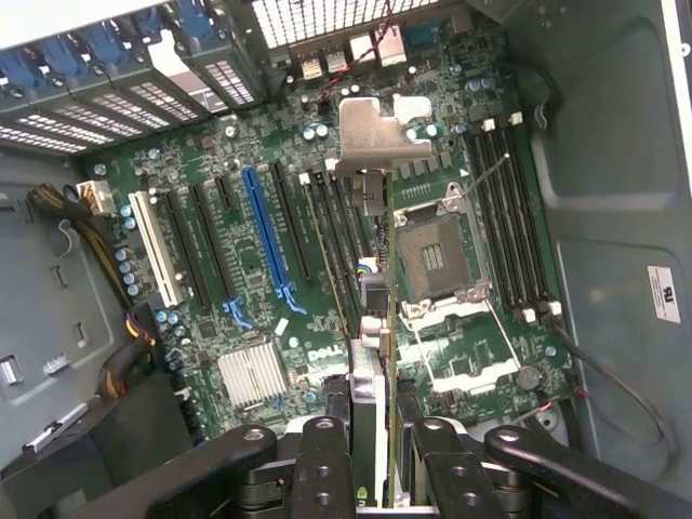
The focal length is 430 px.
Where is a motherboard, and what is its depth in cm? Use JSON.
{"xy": [245, 243], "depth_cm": 32.0}
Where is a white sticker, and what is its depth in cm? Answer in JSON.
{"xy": [660, 275], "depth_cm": 22.4}
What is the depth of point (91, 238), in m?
0.30
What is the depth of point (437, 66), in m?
0.31
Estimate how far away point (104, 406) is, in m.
0.25
